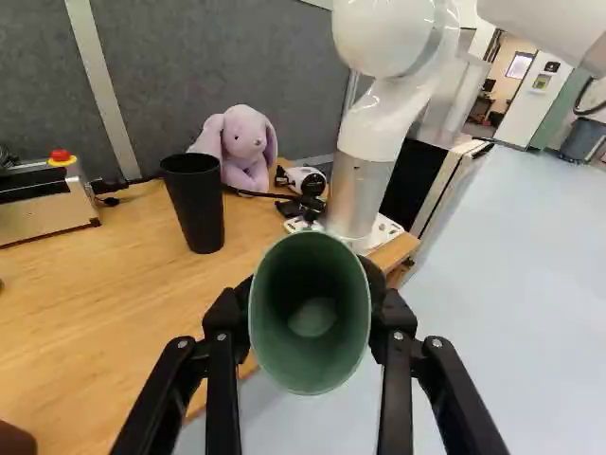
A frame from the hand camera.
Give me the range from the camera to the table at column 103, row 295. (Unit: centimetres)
34.6 centimetres
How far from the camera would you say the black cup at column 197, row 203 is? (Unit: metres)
0.366 metres
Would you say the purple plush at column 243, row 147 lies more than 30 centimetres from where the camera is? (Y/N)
Y
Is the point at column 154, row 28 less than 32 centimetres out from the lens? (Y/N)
N
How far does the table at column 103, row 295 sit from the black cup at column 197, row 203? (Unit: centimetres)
19.9 centimetres
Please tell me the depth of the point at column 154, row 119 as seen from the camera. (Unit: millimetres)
608 millimetres
